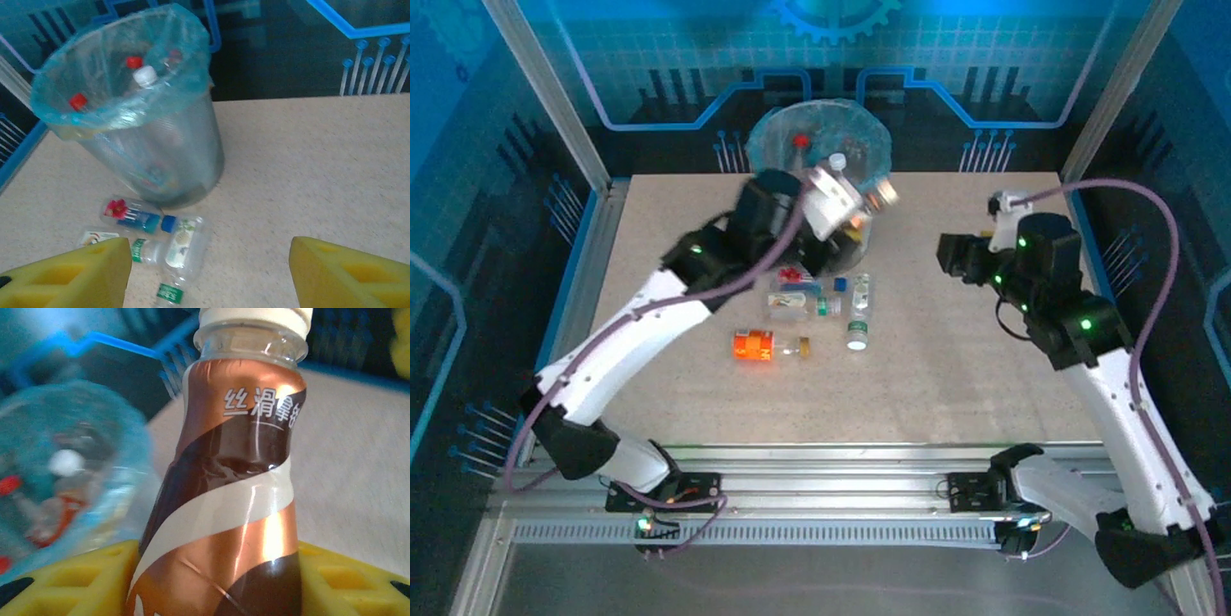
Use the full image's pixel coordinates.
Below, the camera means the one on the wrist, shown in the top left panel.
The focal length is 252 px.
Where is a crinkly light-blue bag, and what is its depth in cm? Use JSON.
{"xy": [173, 44], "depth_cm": 40.0}
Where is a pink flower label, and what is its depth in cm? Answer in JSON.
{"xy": [118, 209], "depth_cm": 47.5}
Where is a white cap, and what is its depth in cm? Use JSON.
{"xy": [145, 76], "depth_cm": 36.8}
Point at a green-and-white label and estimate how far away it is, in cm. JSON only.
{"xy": [182, 237], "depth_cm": 40.5}
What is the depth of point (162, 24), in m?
0.42
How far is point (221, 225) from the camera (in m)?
0.46
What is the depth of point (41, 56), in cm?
69.6
